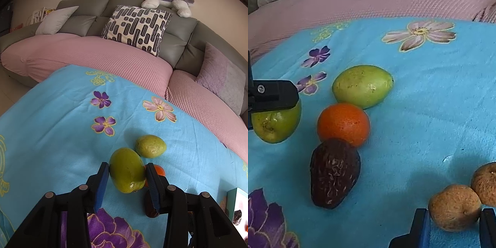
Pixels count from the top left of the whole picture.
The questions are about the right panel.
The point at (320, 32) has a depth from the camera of 38.9cm.
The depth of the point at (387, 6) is 45.0cm.
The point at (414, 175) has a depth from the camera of 15.2cm.
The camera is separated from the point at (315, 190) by 14.8cm.
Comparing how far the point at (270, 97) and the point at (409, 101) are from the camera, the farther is the point at (409, 101).
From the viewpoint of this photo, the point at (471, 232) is 11.3cm away.
